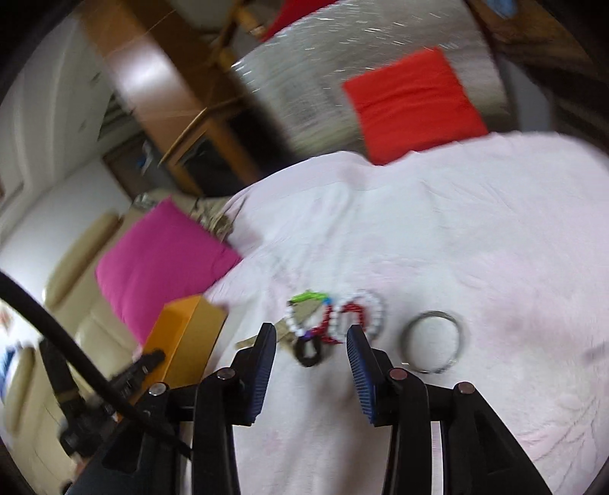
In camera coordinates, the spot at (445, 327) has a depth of 186 millimetres.
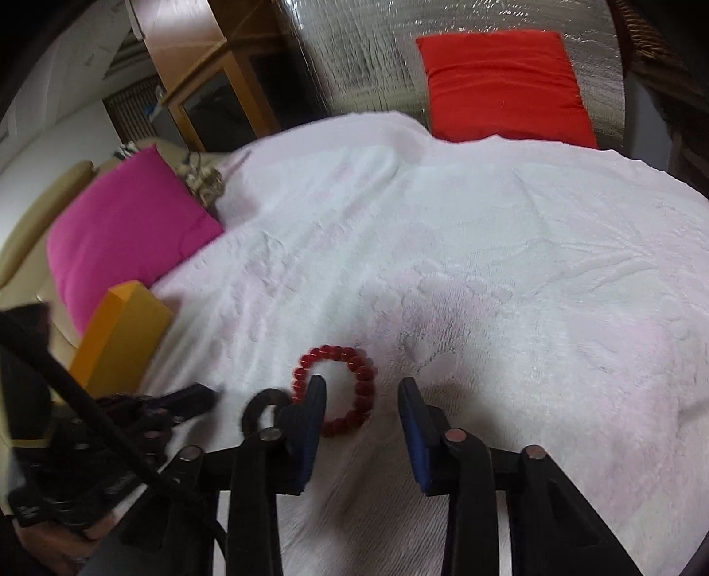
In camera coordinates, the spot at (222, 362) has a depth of 202 millimetres.
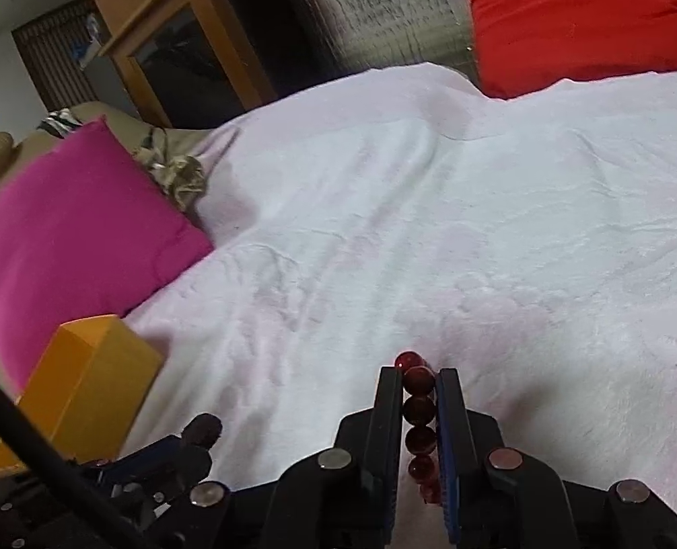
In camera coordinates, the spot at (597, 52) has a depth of 457 millimetres.
